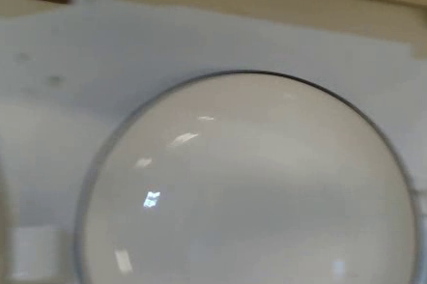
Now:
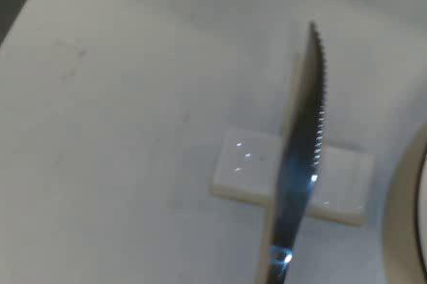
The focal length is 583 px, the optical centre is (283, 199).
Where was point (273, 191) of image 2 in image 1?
out of view
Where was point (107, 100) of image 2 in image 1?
out of view
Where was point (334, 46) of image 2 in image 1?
[18, 141]
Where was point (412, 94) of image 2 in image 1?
[89, 164]
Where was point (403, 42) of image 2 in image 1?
[74, 123]
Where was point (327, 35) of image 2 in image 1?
[9, 133]
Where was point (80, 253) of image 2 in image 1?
out of view
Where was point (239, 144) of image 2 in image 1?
out of view
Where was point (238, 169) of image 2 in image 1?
out of view
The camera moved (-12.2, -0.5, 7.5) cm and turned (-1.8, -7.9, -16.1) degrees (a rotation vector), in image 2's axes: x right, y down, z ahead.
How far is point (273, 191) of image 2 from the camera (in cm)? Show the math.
Match in image 1: out of view, so can't triangulate
Estimated depth: about 27.2 cm
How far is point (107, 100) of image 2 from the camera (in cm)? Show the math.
Match in image 1: out of view, so can't triangulate
Estimated depth: about 30.6 cm
